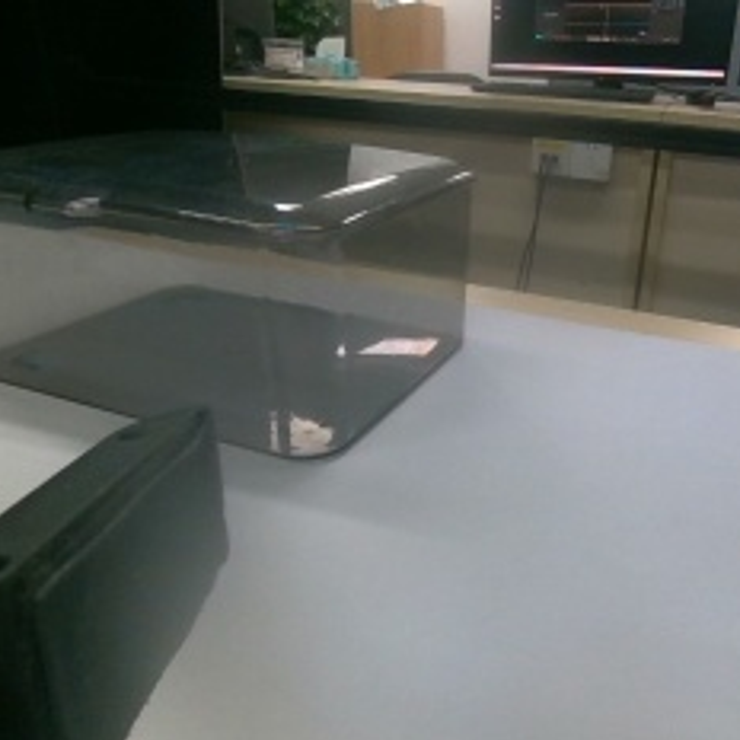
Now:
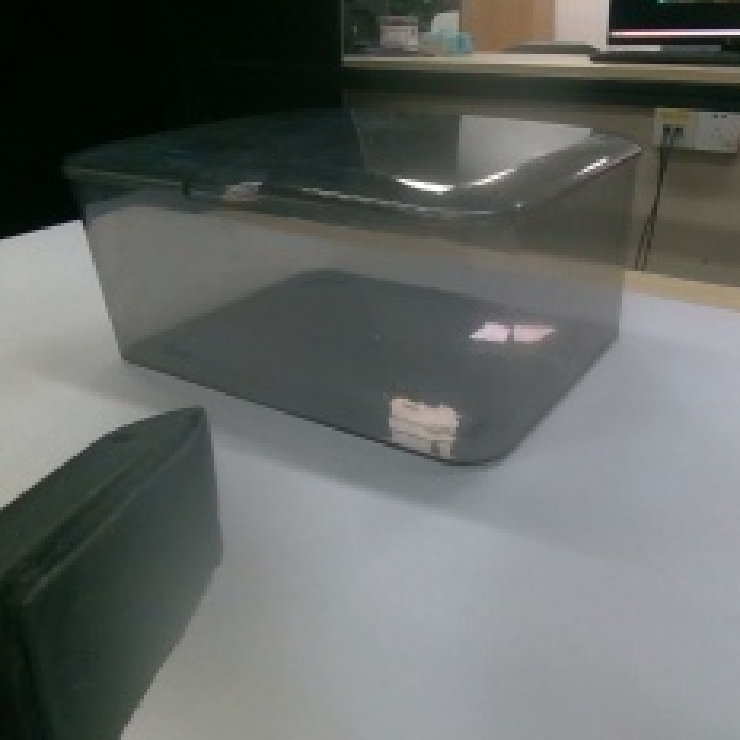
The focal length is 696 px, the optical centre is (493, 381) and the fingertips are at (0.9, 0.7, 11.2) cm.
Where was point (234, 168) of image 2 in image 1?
[77, 184]
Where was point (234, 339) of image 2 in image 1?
[83, 349]
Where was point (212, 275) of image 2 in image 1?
[58, 288]
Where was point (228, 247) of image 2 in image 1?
[75, 261]
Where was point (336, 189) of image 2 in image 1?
[176, 206]
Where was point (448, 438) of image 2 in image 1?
[287, 435]
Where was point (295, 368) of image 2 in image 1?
[143, 375]
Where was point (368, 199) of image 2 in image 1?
[202, 214]
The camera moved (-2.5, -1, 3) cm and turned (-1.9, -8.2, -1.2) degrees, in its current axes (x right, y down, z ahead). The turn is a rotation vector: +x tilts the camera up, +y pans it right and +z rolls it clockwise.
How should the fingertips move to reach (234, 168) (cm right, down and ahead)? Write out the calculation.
Match in image 1: (77, 184)
Lens distortion: small, but there's too little parallax to triangulate reliably
Depth by eye ≈ 27.1 cm
Right of the camera = (x - centre x) · depth / focal length = (234 - 493) · 27.1 / 696 = -10.1 cm
Down from the camera = (y - centre y) · depth / focal length = (168 - 381) · 27.1 / 696 = -8.3 cm
Offset = (right, down, depth) - fingertips = (-10.1, -8.3, 27.1) - (0.9, 0.7, 11.2) = (-11.0, -9.0, 15.9) cm
Between the fingers? no
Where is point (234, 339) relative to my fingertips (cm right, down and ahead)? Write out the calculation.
Match in image 1: (83, 349)
Lens distortion: small, but there's too little parallax to triangulate reliably
Depth by eye ≈ 30.2 cm
Right of the camera = (x - centre x) · depth / focal length = (234 - 493) · 30.2 / 696 = -11.2 cm
Down from the camera = (y - centre y) · depth / focal length = (339 - 381) · 30.2 / 696 = -1.8 cm
Offset = (right, down, depth) - fingertips = (-11.2, -1.8, 30.2) - (0.9, 0.7, 11.2) = (-12.1, -2.5, 19.0) cm
Between the fingers? no
